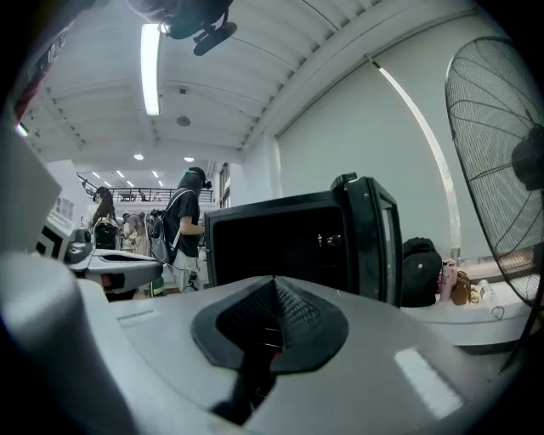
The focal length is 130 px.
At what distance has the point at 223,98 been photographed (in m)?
1.381

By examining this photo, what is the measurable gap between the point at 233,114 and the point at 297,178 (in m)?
1.504

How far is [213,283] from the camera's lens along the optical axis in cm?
30.5

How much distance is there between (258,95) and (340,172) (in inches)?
62.48

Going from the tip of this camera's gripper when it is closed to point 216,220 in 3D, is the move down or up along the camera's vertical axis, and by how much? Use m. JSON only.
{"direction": "up", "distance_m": 0.033}

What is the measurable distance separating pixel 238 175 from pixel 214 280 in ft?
9.900

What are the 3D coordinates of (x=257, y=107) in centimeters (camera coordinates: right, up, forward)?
(-25.5, 166.2, 166.9)

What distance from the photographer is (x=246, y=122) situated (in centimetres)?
195.1

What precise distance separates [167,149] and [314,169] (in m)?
2.687

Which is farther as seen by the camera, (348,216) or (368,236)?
(348,216)

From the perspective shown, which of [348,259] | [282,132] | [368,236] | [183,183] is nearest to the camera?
[368,236]

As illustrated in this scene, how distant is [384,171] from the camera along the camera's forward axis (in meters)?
0.791

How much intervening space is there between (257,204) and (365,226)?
0.704 ft

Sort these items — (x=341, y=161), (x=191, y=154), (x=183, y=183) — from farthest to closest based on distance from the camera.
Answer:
(x=191, y=154), (x=341, y=161), (x=183, y=183)

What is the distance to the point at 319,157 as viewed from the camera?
1.318 meters

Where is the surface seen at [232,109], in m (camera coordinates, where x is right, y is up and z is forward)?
(-0.645, 1.609, 1.607)

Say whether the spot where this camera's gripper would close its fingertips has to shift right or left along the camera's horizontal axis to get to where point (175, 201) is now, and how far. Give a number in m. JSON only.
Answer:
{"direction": "left", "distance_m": 0.728}

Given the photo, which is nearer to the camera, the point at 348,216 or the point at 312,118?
the point at 348,216

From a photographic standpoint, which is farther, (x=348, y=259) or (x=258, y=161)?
(x=258, y=161)

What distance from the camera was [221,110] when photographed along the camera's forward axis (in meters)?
1.576

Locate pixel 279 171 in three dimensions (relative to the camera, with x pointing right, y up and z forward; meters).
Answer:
(0.077, 0.641, 1.903)

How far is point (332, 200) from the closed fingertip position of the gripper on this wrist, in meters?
0.194

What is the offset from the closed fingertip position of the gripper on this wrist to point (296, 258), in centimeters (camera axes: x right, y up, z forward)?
(6.5, -6.7, 21.6)

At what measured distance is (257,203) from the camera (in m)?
0.288

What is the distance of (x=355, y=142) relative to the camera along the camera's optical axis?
96.3cm

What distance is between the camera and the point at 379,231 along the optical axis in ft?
0.507

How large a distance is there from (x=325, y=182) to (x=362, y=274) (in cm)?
123.7
